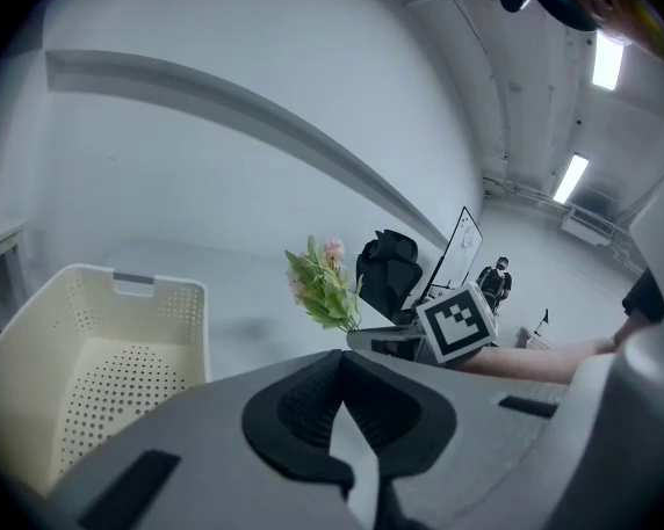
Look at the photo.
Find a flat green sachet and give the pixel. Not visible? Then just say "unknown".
unknown
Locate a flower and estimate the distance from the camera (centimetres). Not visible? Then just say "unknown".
x=322, y=285, 25.9 cm
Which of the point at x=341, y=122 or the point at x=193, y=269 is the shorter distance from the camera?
The point at x=193, y=269
